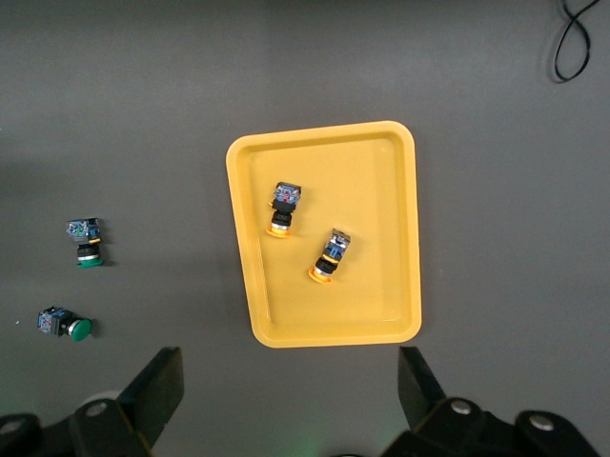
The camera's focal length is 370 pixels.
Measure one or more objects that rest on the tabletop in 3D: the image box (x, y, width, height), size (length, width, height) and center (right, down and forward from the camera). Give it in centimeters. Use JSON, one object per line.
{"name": "yellow tray", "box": [227, 121, 194, 227], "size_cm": [33.2, 26.3, 2.9], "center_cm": [3.4, 2.1, 55.7]}

